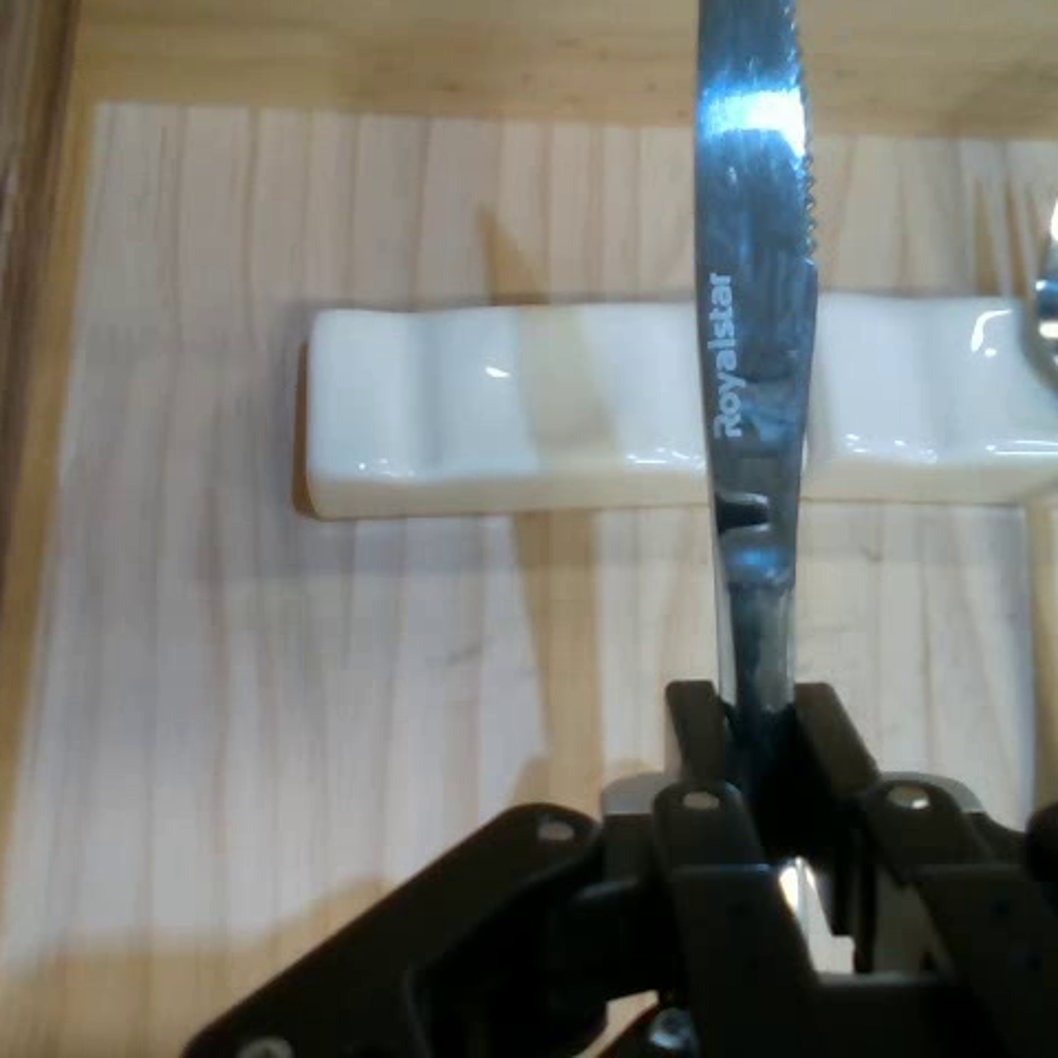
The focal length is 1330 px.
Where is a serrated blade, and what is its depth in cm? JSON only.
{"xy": [757, 274], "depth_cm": 16.3}
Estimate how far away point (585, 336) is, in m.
0.287
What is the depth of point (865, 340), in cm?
28.8
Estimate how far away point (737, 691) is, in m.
0.174
